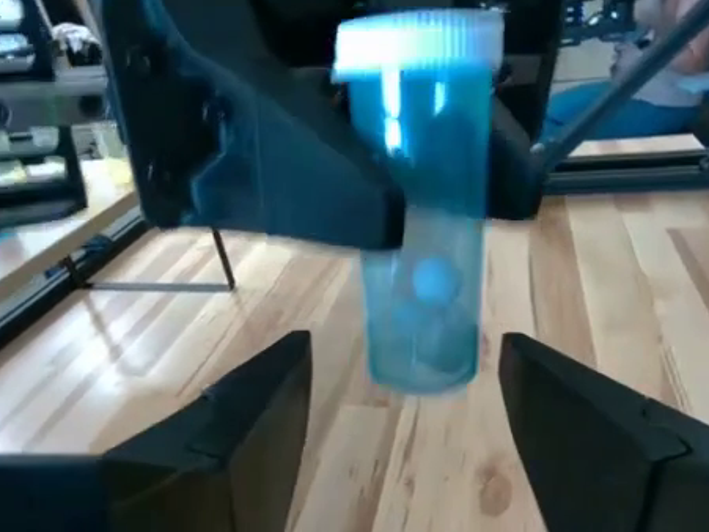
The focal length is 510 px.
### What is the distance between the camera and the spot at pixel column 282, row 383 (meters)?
Its depth is about 0.079 m.

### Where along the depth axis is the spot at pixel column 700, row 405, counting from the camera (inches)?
12.1 in or so.

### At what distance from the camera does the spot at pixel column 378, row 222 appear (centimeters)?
It's about 8.3 cm away.

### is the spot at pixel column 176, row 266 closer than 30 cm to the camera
No

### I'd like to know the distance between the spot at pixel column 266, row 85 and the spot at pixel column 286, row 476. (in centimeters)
7.1 cm

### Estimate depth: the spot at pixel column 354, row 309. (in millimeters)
Close to 463 mm.

